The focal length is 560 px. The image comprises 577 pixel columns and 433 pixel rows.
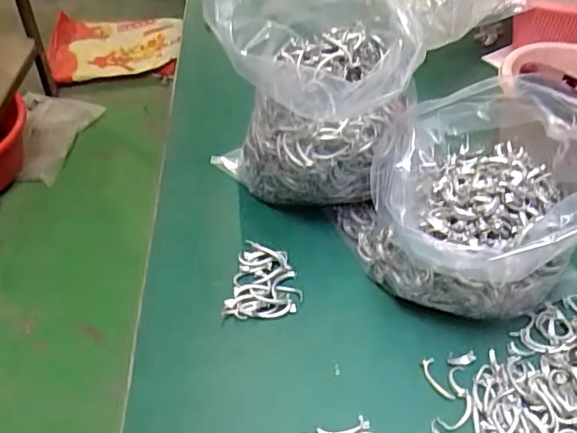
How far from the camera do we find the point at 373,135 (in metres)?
0.395

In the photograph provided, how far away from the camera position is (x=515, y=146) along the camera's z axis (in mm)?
380

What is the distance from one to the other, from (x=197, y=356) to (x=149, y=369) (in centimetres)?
3.1

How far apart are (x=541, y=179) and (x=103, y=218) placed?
1.122 meters

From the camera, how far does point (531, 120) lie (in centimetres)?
36.9

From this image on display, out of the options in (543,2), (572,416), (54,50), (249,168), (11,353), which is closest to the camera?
(572,416)

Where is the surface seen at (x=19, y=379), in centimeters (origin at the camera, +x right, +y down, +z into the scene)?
(-53.5, 32.5, 113.3)

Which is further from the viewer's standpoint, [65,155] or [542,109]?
[65,155]

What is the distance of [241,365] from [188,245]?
10.8 cm

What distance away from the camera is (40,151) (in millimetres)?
1560

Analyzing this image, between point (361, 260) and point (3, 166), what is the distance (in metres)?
1.230

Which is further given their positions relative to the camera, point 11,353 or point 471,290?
point 11,353

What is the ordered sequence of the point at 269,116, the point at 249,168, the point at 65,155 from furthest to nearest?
the point at 65,155, the point at 249,168, the point at 269,116

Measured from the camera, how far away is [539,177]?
0.355m

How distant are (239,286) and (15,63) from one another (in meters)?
1.360

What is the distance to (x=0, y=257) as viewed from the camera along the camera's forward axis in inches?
49.52

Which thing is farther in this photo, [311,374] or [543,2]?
[543,2]

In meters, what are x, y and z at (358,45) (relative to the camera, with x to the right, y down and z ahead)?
(0.048, -0.117, 0.382)

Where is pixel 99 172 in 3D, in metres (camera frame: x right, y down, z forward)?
(-0.494, -0.114, 1.485)

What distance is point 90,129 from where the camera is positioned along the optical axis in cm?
161.0

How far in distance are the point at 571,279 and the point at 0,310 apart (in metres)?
1.106

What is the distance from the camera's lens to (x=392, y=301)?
0.400 m

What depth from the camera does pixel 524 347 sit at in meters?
0.377
